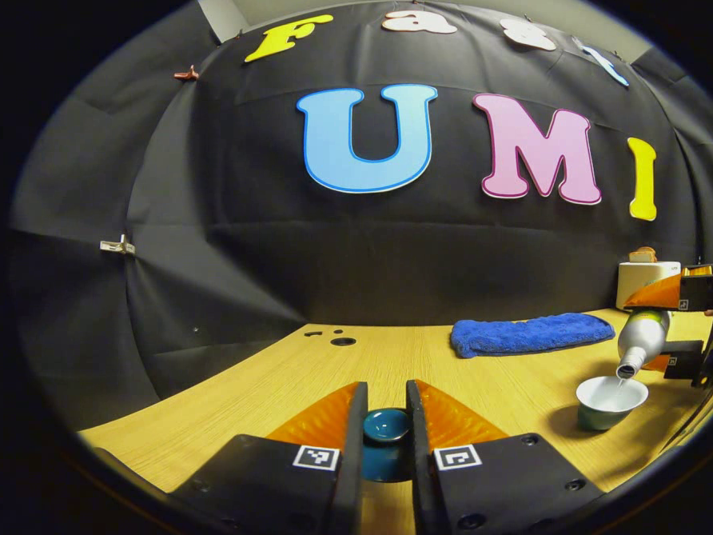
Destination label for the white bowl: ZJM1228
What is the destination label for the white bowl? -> ZJM1228
Is pixel x=401, y=425 nearer to the camera than the point @ x=387, y=365, or the other way round? Tell me briefly. -> pixel x=401, y=425
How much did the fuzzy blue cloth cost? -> The photo doesn't show a price for the cloth, so I can't tell.
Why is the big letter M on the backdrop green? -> The big letter M is actually pink, not green.
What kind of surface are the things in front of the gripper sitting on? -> They are on a pale tabletop with a wood-grain look.
